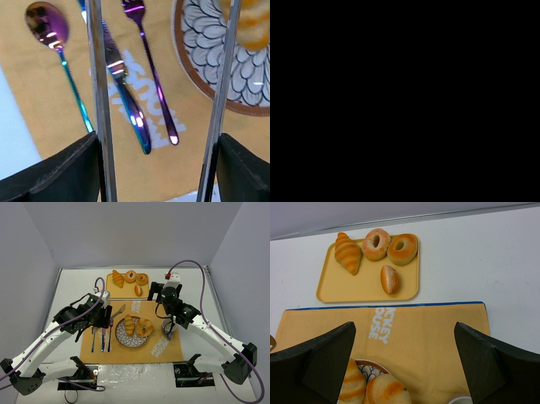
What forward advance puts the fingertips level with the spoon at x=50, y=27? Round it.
0.18 meters
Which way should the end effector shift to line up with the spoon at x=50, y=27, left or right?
Left
